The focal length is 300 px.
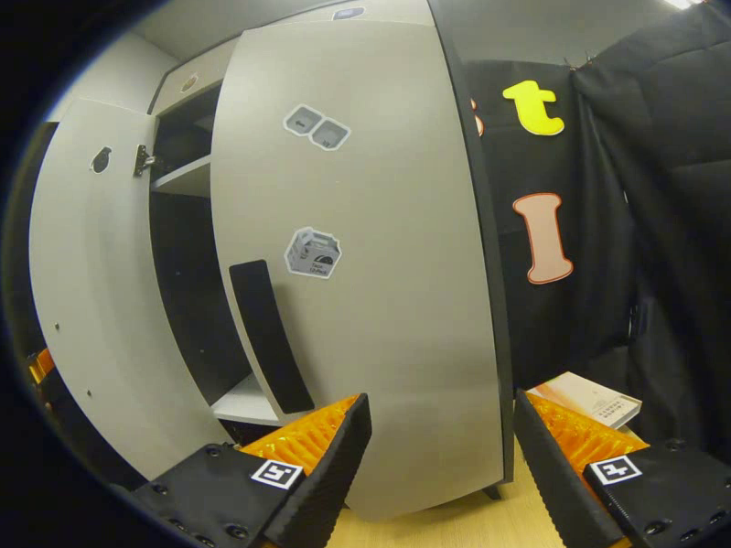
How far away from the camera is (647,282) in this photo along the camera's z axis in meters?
0.60

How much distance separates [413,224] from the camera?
0.903 feet

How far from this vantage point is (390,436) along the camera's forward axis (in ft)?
1.00

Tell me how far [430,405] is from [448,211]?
0.24 meters

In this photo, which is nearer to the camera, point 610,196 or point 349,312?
point 349,312

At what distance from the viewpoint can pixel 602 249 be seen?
27.70 inches

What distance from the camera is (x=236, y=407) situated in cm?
43.2

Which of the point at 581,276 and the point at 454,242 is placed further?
the point at 581,276

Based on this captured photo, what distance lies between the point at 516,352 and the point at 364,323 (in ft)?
2.41

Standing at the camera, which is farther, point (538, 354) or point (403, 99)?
point (538, 354)

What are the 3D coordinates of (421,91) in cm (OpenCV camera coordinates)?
(4.5, -22.2, 25.6)

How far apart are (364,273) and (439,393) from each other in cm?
17.6

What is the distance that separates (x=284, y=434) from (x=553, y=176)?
3.180 feet

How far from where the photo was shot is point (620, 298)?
2.204ft

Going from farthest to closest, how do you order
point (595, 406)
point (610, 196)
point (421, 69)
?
point (610, 196) > point (595, 406) > point (421, 69)

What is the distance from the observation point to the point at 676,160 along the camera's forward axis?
1.192 feet

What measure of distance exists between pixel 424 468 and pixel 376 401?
157 millimetres

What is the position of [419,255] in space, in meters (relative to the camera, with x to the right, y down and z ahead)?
(0.052, -0.020, 0.280)

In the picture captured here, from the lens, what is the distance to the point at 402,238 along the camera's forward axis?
277 mm

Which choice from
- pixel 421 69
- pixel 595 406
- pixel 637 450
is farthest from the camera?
pixel 595 406

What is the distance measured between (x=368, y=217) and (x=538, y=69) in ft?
3.57

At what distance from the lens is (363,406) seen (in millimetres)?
140

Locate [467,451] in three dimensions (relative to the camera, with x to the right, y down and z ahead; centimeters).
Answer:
(12.2, 27.8, 31.6)
